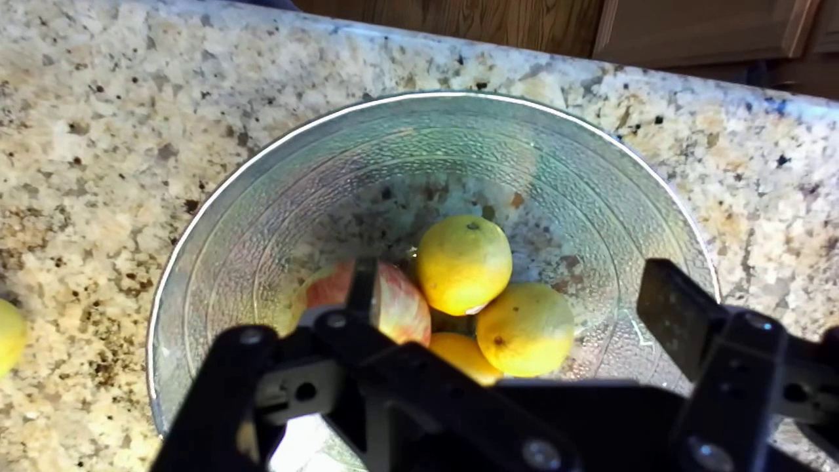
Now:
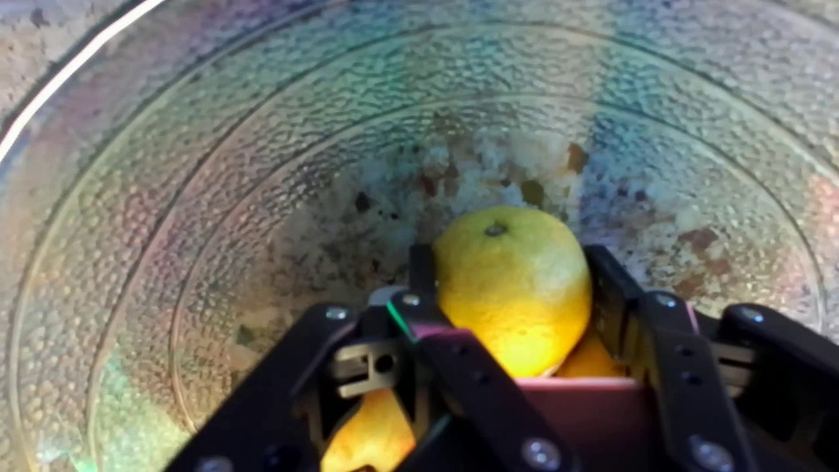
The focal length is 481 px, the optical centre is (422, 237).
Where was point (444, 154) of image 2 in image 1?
[443, 177]
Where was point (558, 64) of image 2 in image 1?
[524, 158]
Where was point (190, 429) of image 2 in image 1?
[251, 309]
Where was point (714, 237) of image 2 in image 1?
[578, 262]
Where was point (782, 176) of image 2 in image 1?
[612, 238]
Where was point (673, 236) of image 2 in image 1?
[558, 256]
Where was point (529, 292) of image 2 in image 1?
[483, 262]
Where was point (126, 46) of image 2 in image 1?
[351, 115]
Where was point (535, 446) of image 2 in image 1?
on the gripper
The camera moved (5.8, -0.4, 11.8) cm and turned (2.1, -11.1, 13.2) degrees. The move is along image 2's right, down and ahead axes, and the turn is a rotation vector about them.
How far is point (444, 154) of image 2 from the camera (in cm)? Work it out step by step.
Same point in image 1: (443, 177)
Lens distortion: small
With the camera's turn undone = (443, 177) rotated by (-2.1, 11.1, -13.2) degrees = (525, 179)
Disparity in x = 525 - 444 = 81 px
Pixels from centre = 525 - 422 = 103 px
Depth = (focal length · move right - pixels from centre · move ahead) / disparity = (481 · 5.8 - 103 · 11.8) / 81 = (2789.8 - 1215.4) / 81 = 1574.4 / 81 = 19.4 cm
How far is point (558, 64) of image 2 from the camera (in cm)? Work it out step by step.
Same point in image 1: (524, 158)
Lens distortion: small
With the camera's turn undone = (524, 158) rotated by (-2.1, 11.1, -13.2) degrees = (605, 138)
Disparity in y = 138 - 64 = 74 px
Pixels from centre = 138 - 237 = -99 px
Depth = (focal length · move down - pixels from centre · move ahead) / disparity = (481 · (-0.4) - (-99) · 11.8) / 74 = (-192.4 - (-1168.2)) / 74 = 975.8 / 74 = 13.2 cm
